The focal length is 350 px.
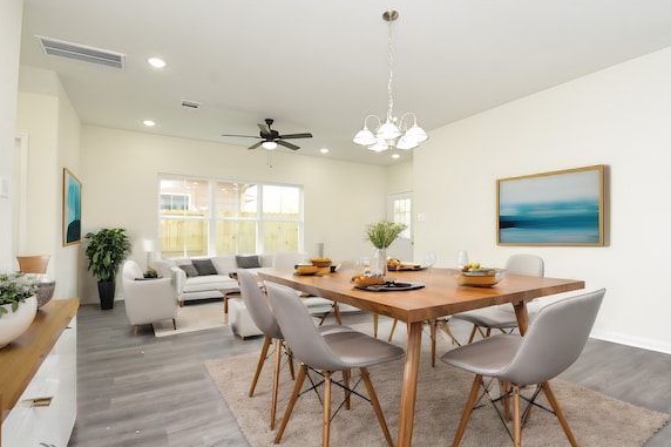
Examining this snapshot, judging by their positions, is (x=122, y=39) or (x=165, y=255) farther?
(x=165, y=255)

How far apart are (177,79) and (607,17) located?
154 inches

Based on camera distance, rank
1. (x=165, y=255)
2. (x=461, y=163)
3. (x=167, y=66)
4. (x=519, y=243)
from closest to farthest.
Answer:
(x=167, y=66)
(x=519, y=243)
(x=461, y=163)
(x=165, y=255)

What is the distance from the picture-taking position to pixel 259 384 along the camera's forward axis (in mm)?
2507

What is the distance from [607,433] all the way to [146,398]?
2.70 meters

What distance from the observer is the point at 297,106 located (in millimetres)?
4568

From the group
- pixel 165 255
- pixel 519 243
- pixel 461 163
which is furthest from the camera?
pixel 165 255

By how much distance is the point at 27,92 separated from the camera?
3.55 metres

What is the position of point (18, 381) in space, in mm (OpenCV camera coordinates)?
(-796, 397, 880)

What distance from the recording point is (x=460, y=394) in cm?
234

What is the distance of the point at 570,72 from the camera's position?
11.9ft

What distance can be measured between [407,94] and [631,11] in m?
2.04

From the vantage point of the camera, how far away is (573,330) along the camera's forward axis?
144 cm

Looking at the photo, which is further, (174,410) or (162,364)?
(162,364)

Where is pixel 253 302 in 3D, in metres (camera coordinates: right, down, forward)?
(-0.48, 0.46, 2.05)

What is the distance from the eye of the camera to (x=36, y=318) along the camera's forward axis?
145cm

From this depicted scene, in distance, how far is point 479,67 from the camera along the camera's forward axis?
350 cm

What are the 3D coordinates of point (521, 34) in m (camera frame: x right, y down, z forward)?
(1.54, -1.57, 2.92)

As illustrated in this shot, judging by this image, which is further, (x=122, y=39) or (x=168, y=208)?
(x=168, y=208)

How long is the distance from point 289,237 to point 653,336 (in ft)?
18.6

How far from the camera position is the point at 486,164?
4.74 meters

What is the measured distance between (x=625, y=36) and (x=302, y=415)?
3905 mm

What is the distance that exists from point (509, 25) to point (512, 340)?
2.41 meters
